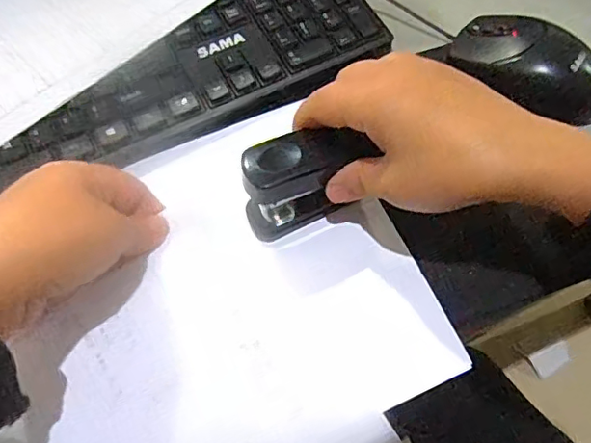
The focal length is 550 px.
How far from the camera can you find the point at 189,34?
39.9 cm

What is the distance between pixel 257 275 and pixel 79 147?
14.4cm

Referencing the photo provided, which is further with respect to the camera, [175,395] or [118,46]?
[118,46]

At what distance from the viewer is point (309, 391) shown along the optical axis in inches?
11.43

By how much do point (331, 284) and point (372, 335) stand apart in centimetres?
3.8

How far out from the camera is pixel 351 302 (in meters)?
0.314

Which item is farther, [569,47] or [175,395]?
[569,47]

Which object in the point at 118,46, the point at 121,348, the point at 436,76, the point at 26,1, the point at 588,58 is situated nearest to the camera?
the point at 436,76

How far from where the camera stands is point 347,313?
1.024ft

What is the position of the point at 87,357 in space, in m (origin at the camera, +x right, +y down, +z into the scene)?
(-0.107, 0.071, 0.298)

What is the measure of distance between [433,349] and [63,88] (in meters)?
0.288

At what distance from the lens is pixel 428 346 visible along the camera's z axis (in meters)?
0.299

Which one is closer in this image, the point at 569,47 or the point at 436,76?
the point at 436,76

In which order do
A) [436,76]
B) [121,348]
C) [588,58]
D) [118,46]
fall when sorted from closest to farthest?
[436,76], [121,348], [588,58], [118,46]

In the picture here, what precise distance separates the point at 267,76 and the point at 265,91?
0.039ft

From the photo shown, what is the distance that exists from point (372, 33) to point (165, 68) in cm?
14.7

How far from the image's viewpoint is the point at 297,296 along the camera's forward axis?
316mm

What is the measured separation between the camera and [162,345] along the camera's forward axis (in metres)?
0.299

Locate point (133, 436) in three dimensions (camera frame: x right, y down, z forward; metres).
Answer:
(-0.081, 0.110, 0.288)

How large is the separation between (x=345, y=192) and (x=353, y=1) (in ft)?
0.578

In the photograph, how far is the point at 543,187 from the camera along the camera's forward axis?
0.770ft

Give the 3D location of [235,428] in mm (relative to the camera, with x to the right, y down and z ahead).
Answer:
(-30, 107, 289)

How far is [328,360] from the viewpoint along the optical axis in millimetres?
298
